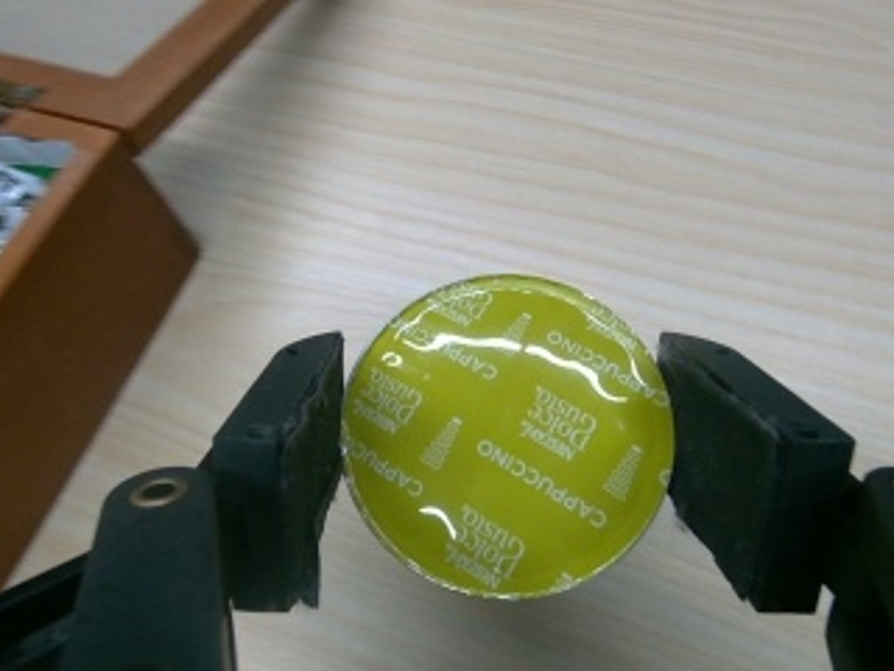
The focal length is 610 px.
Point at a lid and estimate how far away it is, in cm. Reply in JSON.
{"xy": [507, 440], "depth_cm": 8.6}
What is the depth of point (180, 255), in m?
0.179
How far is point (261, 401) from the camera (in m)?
0.076
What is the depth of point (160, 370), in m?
0.173
